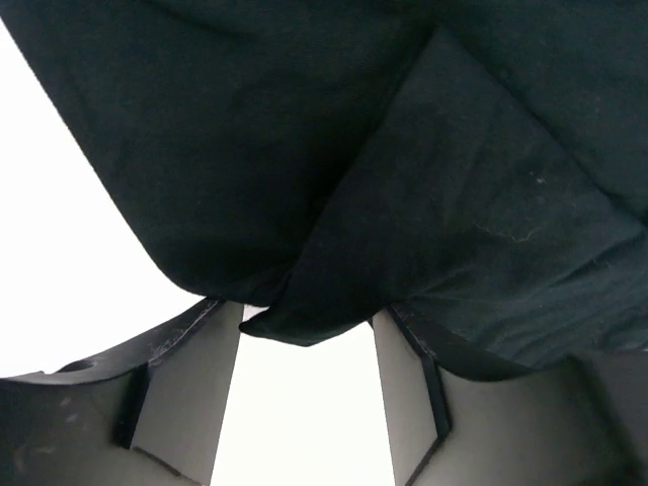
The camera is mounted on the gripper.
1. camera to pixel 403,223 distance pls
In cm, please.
12.3cm
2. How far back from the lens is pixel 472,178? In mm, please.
127mm
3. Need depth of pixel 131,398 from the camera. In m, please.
0.067m
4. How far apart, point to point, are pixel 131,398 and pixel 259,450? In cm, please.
13.6cm
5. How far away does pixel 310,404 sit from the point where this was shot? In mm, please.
180mm
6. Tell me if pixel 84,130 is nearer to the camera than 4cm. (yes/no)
no
